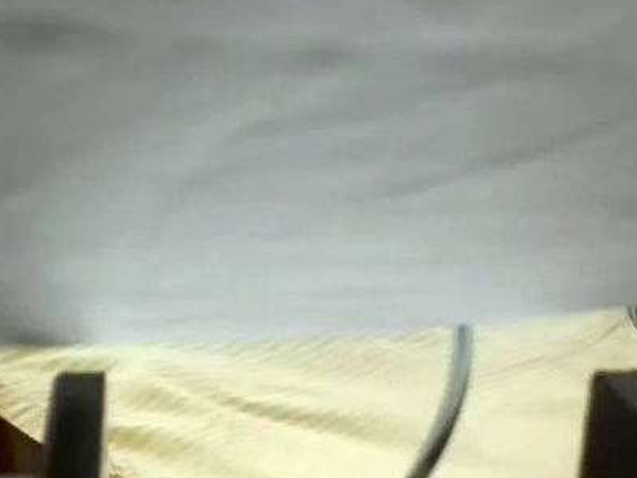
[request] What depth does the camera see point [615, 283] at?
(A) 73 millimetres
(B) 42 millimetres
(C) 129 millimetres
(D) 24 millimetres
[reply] C
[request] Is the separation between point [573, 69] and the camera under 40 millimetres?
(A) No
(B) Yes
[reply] A
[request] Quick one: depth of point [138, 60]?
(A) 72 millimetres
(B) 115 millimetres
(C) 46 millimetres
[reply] A
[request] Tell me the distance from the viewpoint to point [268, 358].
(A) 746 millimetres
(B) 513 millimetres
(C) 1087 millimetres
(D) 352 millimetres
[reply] B
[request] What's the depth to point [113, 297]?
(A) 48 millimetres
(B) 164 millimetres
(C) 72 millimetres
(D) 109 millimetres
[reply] D
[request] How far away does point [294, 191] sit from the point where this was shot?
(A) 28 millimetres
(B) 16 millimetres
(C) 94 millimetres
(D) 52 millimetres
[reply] C
